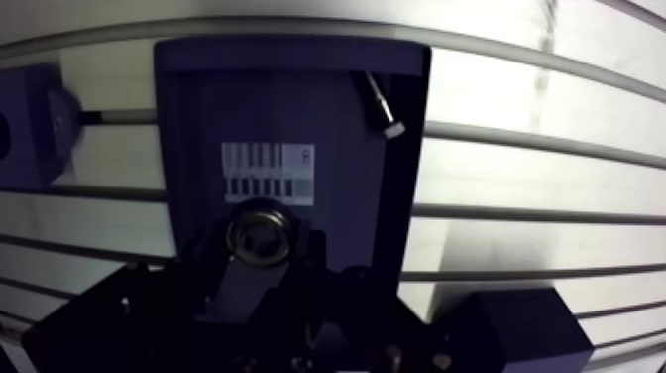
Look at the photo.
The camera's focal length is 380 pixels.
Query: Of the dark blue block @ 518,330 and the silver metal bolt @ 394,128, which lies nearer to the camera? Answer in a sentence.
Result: Looking at the dark blue block @ 518,330 and the silver metal bolt @ 394,128, what sits nearer the lens is the silver metal bolt.
